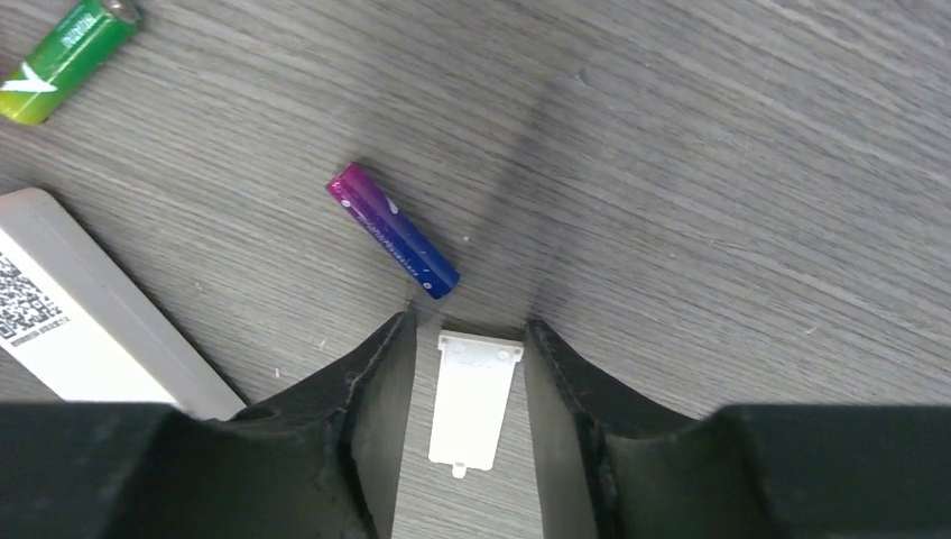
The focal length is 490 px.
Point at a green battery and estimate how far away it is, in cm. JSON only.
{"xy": [63, 58], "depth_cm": 11.2}
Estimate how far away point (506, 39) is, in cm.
11.2
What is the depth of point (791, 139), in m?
0.118
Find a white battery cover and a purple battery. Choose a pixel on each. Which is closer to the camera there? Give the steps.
White battery cover: pixel (476, 398), depth ≈ 16.6 cm
Purple battery: pixel (394, 248), depth ≈ 13.0 cm
Depths: 13.0 < 16.6
Closer: purple battery
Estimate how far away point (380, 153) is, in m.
0.127
